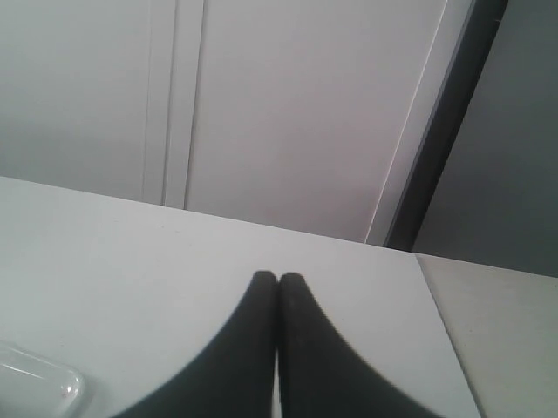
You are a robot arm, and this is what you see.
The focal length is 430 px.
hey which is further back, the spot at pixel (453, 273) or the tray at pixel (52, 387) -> the spot at pixel (453, 273)
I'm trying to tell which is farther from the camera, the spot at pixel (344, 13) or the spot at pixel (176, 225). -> the spot at pixel (344, 13)
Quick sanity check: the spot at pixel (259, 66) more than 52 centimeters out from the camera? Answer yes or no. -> yes
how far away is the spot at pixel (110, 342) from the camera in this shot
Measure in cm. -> 49.2 centimeters
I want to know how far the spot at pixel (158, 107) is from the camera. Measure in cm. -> 106.8 centimeters
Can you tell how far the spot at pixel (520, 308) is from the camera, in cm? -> 69.8 centimeters
